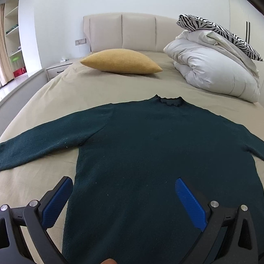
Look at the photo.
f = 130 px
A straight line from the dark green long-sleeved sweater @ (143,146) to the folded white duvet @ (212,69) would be 52.3 centimeters long.
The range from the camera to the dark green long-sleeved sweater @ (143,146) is 24.9 centimeters.
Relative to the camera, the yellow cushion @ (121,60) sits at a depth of 54.6 centimeters.
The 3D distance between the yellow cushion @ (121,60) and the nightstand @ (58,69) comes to 138.0 centimeters.
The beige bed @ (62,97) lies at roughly 40.8 centimeters from the camera.
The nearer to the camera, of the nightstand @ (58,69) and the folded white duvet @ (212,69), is the folded white duvet.
